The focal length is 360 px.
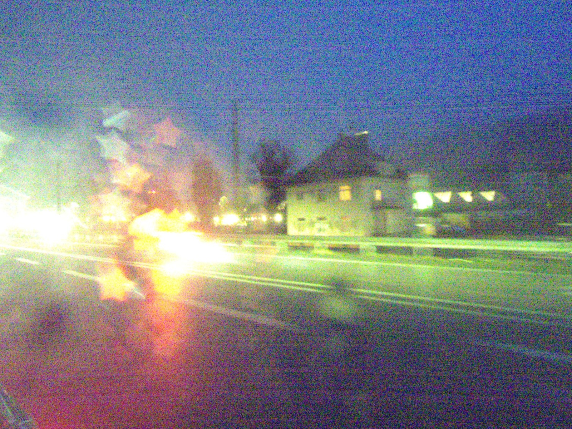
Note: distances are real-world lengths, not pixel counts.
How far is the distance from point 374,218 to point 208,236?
30802 mm

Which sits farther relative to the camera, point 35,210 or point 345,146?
point 35,210

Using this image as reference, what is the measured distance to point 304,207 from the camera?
46.8 m

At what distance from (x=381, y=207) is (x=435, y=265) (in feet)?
98.4

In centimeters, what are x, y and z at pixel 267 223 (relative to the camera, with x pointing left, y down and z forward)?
(346, 175, 6928)

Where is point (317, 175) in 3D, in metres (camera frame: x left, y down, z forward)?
(-4.05, -4.86, 45.91)

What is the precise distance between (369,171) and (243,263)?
33.5 metres

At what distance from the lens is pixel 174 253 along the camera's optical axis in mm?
13598

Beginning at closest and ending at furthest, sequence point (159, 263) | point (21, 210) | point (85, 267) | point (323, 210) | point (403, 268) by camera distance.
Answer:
point (403, 268)
point (85, 267)
point (159, 263)
point (323, 210)
point (21, 210)

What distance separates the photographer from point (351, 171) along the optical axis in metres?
42.0

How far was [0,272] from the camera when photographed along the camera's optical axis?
1090cm

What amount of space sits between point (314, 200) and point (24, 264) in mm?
35273

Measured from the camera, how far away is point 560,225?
40048 millimetres

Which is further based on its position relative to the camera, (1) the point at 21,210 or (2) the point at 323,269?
(1) the point at 21,210

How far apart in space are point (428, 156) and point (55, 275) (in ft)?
39.9

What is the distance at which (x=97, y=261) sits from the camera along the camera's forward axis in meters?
13.8

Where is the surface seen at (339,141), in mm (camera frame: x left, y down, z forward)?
(-7043, -9308, 47146)

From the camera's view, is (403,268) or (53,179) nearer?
(403,268)

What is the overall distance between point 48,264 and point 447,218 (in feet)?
241

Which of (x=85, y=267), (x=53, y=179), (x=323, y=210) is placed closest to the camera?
(x=85, y=267)

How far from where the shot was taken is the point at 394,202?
41.8 m

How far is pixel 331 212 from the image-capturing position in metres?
43.8

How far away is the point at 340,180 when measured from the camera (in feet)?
137
